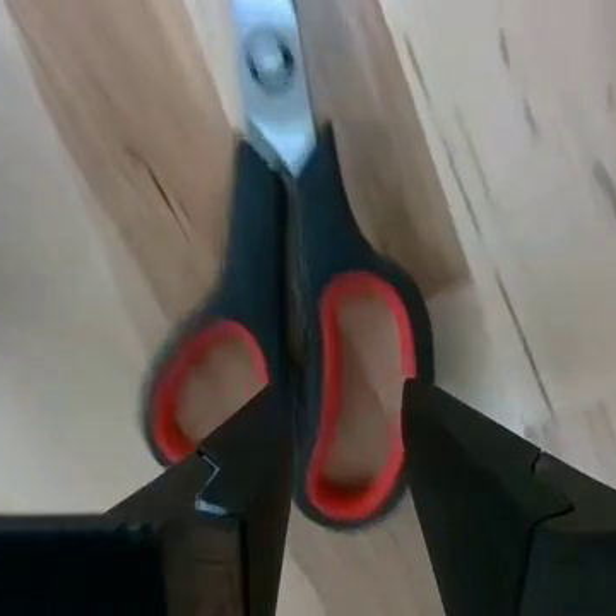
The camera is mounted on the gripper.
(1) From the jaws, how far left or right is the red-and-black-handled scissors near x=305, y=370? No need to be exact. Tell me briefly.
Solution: My estimate is 0.01 m to the left.
